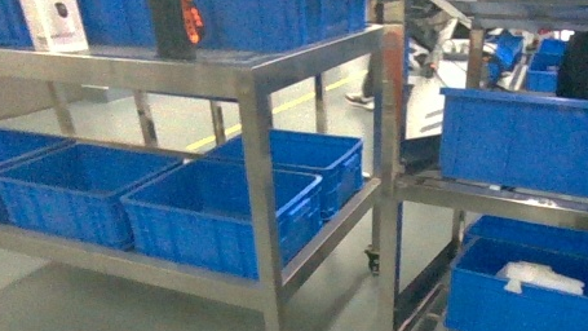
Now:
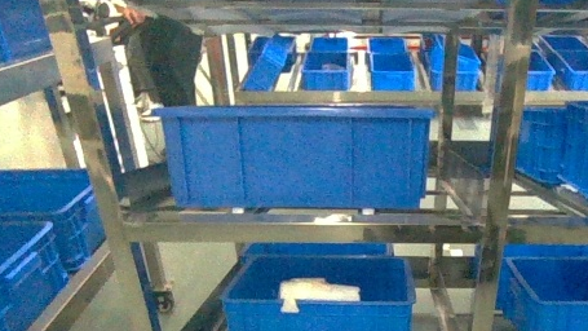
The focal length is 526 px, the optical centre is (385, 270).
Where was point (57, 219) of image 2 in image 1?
[324, 174]
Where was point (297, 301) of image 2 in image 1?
[522, 283]
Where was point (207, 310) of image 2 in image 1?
[424, 278]
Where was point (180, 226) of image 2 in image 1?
[443, 193]
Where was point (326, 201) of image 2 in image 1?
[581, 191]
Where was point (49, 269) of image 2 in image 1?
[312, 215]
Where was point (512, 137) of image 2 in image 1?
out of view
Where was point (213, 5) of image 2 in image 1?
[507, 0]
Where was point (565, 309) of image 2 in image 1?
out of view
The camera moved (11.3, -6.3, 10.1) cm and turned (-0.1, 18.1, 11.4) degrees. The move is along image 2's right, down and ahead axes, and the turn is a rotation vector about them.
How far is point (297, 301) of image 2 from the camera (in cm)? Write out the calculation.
Match in image 1: (522, 283)
Lens distortion: small
With the camera's turn undone = (522, 283) rotated by (0.1, -18.1, -11.4) degrees = (354, 271)
Disparity in x = 354 − 297 = 57 px
Pixels from centre = 354 − 385 = -31 px
Depth = (focal length × move right − pixels from centre × move ahead) ÷ disparity = (526 × 11.3 − (-31) × 10.1) ÷ 57 = (5943.8 − (-313.1)) ÷ 57 = 6256.9 ÷ 57 = 109.8 cm
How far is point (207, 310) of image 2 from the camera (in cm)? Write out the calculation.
Match in image 1: (424, 278)
Lens distortion: small
With the camera's turn undone = (424, 278) rotated by (0.1, -18.1, -11.4) degrees = (257, 286)
Disparity in x = 257 − 207 = 50 px
Pixels from centre = 257 − 385 = -128 px
Depth = (focal length × move right − pixels from centre × move ahead) ÷ disparity = (526 × 11.3 − (-128) × 10.1) ÷ 50 = (5943.8 − (-1292.8)) ÷ 50 = 7236.6 ÷ 50 = 144.7 cm
